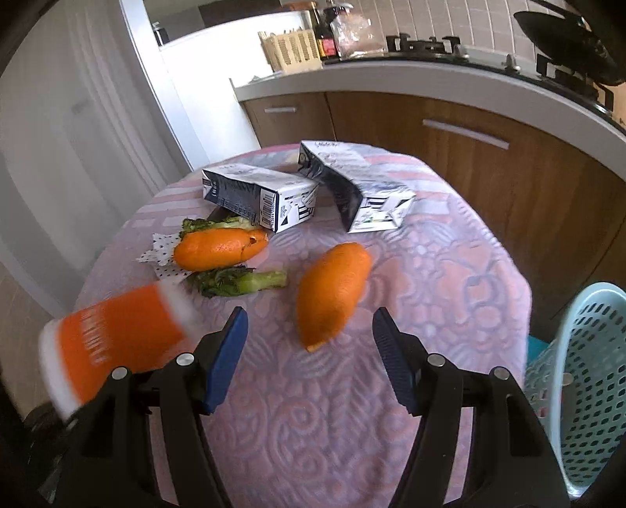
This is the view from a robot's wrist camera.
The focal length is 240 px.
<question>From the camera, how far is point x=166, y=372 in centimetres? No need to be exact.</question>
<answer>6 cm</answer>
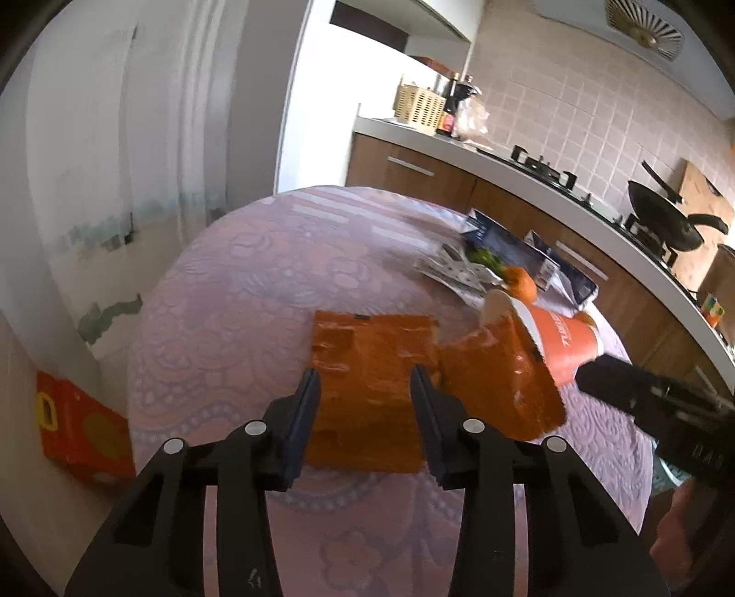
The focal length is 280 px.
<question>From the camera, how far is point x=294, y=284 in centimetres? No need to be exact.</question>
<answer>22 cm</answer>
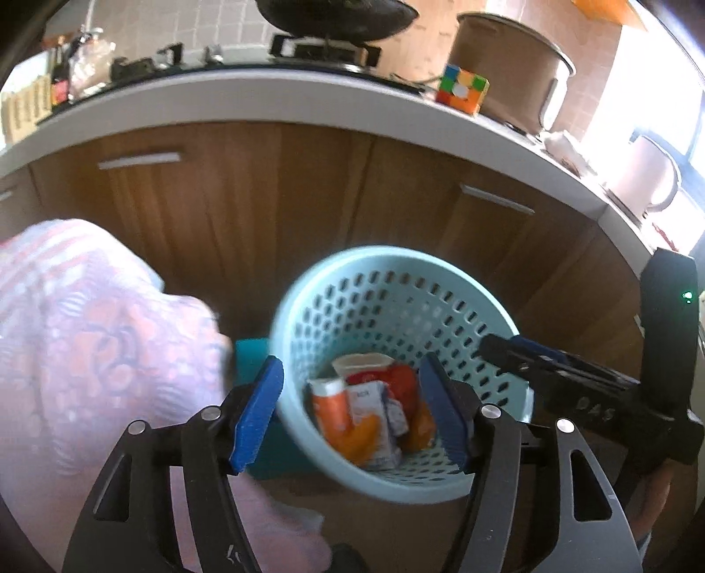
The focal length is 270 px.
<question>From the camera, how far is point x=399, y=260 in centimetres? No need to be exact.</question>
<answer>32 cm</answer>
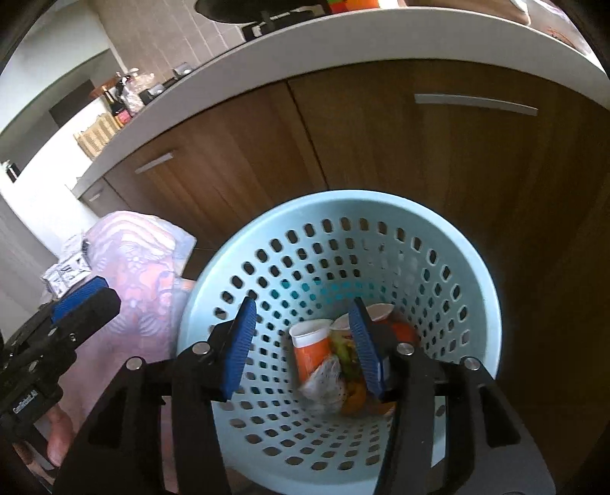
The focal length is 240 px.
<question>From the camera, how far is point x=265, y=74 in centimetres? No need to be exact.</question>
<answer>19 cm</answer>
